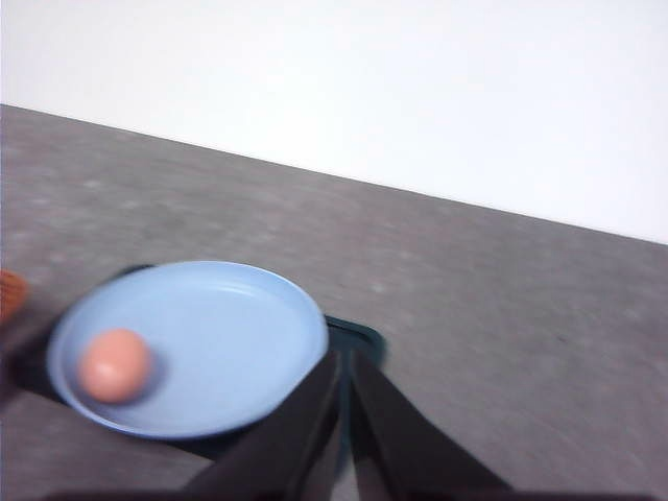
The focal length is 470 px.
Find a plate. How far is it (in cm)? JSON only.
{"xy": [233, 333], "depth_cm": 40.6}
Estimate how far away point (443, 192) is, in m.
0.73
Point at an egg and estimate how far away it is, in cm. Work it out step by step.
Position in the image: (115, 364)
Endpoints: (114, 329), (114, 402)
Span in pixels = 402 - 329 = 73 px
Real span: about 5.1 cm
Distance from the camera = focal length * real span / span in pixels = 470 * 5.1 / 73 = 32.8 cm
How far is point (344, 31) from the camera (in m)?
0.66
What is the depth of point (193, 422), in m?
0.33
